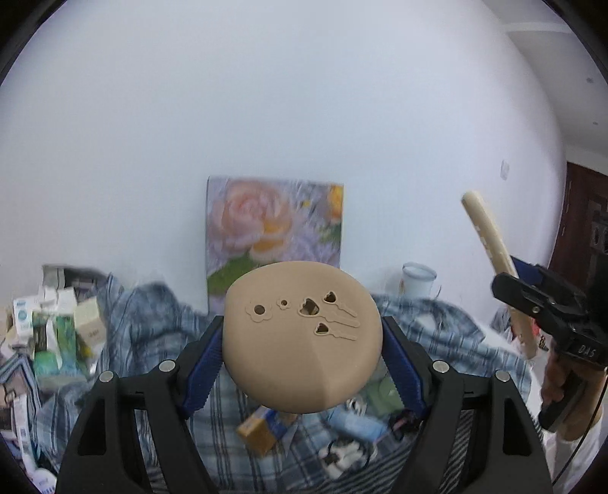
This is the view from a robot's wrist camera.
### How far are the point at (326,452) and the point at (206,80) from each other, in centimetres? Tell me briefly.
About 69.9 cm.

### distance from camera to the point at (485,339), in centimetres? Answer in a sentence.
It's about 45.3 cm away.

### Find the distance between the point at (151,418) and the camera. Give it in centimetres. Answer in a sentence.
That's 4.5 cm.

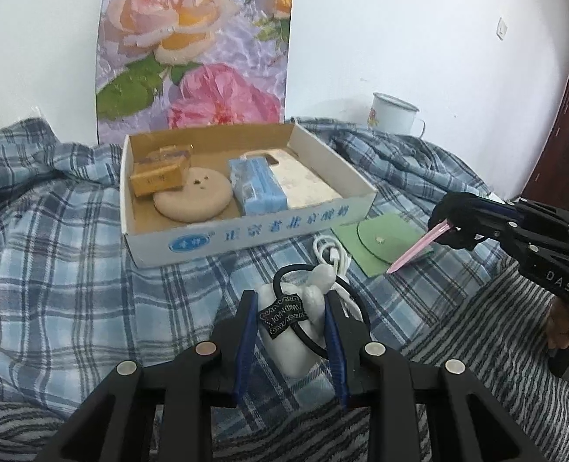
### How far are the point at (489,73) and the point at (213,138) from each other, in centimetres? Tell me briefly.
About 108.5 cm.

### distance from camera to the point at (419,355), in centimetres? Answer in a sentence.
It's about 16.7 cm away.

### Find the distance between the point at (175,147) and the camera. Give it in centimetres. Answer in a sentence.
That's 28.9 cm.

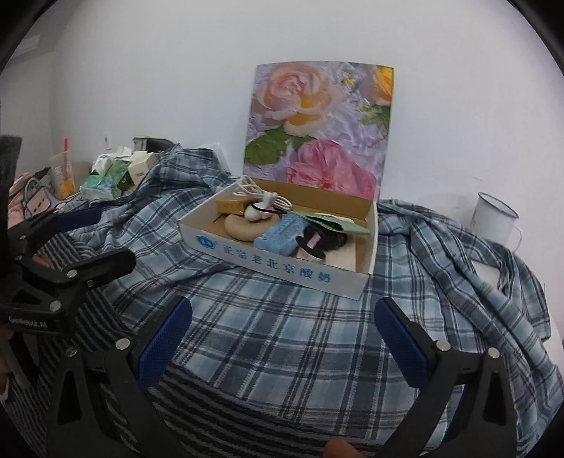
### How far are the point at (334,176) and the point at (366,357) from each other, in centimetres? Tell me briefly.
About 31.2 cm.

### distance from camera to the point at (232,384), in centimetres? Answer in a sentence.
It's about 13.4 cm away.

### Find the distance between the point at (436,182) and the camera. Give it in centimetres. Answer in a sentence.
That's 36.2 cm.

